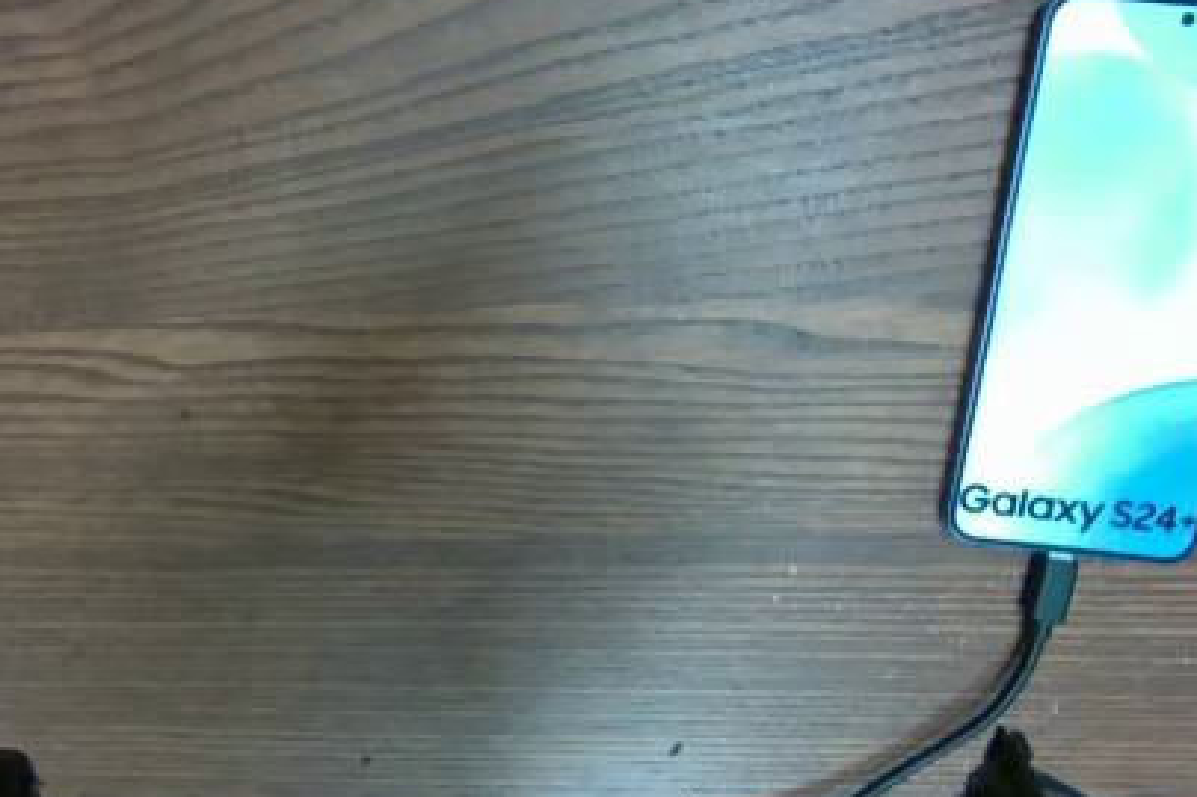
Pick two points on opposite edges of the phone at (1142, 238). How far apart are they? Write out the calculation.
Actual span ≈ 15.6 cm
Opposite edges: (1080, 551), (1190, 2)
Span in pixels = √((1190 - 1080)² + (551 - 2)²) = 560 px
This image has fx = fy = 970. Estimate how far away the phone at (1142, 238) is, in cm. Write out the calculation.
Distance = focal length · actual span / span in pixels = 970 · 15.6 / 560 = 27.0 cm
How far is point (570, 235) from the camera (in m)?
0.289
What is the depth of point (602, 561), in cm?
30.9
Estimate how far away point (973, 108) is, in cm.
27.6
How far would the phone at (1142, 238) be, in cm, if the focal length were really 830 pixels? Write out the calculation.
Distance = focal length · actual span / span in pixels = 830 · 15.6 / 560 = 23.1 cm
